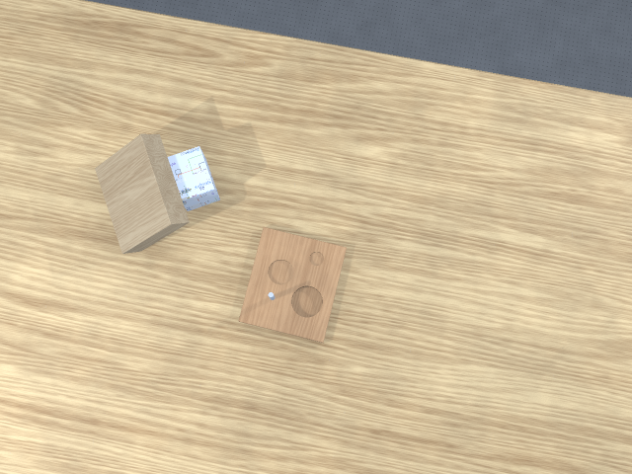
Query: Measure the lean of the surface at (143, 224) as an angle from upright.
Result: 50 degrees
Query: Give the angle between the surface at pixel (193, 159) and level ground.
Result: 0 degrees
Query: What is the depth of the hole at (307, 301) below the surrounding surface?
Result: 8mm
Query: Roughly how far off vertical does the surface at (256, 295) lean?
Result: 90 degrees
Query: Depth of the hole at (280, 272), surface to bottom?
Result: 4mm
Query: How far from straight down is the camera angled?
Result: 9 degrees
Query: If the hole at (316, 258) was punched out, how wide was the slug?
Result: 15mm
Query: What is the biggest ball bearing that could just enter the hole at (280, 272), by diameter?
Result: 27mm
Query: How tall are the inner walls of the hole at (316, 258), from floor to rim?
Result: 3mm
